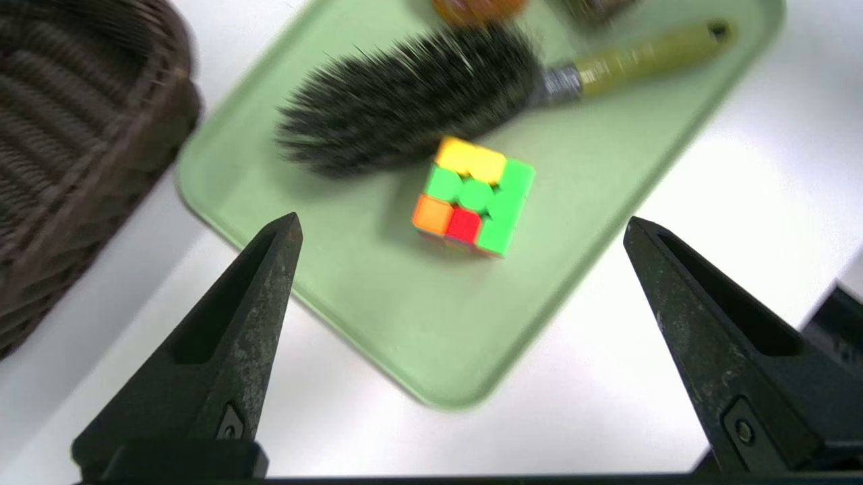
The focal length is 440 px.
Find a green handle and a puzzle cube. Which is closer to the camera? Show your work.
Green handle: at (688, 46), depth ≈ 28.1 cm
Puzzle cube: at (477, 184), depth ≈ 24.8 cm
Comparison: 24.8 < 28.1
Closer: puzzle cube
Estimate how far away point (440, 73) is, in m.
0.230
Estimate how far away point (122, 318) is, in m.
0.304
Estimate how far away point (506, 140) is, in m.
0.305
